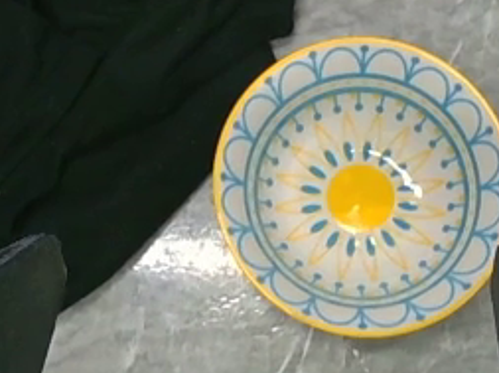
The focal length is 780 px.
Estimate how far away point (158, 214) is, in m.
0.358
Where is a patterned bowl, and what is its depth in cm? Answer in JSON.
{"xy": [367, 186], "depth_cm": 35.7}
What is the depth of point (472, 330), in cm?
35.3
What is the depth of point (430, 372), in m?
0.349
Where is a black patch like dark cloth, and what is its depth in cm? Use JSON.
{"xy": [42, 72], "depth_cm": 35.3}
